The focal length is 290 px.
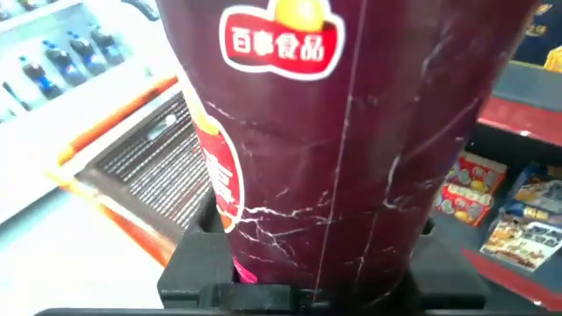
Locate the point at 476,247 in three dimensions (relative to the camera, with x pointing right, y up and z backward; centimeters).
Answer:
(46.5, -20.4, -68.2)

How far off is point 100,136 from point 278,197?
2.011 ft

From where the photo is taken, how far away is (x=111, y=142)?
0.542 metres

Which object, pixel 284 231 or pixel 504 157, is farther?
pixel 504 157

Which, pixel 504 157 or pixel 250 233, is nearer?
pixel 250 233

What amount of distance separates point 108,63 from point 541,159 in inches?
71.84

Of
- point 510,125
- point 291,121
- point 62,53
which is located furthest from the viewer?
point 62,53

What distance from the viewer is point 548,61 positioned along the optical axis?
46.3 cm

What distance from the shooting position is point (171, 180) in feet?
1.892

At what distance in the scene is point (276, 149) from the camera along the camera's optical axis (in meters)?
0.047

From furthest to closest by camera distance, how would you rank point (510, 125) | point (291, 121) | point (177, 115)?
point (177, 115) > point (510, 125) > point (291, 121)

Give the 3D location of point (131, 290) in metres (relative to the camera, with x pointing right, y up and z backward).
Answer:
(-0.715, -0.615, -1.365)

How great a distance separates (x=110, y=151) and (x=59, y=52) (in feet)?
4.058

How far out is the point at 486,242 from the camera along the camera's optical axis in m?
0.651

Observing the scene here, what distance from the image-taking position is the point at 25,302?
1.377 metres

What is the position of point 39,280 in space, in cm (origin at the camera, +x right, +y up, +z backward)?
(-121.4, -59.5, -143.7)

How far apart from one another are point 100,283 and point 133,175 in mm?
1183

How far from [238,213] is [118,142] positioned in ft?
1.892

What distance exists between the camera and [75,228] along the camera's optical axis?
1.447m

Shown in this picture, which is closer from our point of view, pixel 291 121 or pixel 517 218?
pixel 291 121

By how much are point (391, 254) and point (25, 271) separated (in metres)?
1.998

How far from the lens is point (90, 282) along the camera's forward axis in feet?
4.682

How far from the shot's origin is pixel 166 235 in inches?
17.41
